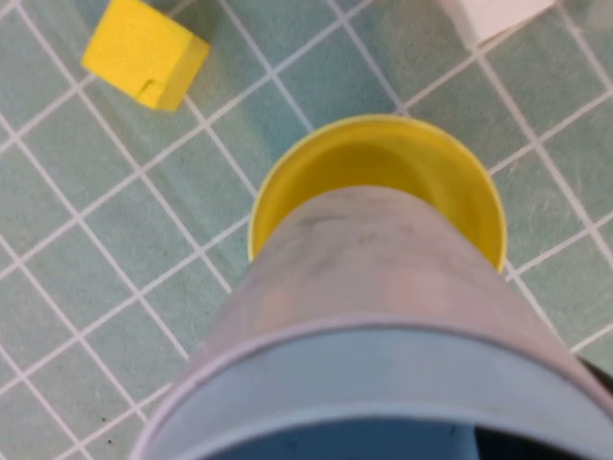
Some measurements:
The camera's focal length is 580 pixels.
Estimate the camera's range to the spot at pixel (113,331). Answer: 28.5 cm
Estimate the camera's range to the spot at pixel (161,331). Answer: 28.3 cm
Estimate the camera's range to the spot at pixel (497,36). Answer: 24.9 cm
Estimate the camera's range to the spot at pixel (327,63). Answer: 25.4 cm
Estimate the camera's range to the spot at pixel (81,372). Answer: 29.1 cm
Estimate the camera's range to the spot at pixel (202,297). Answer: 27.8 cm
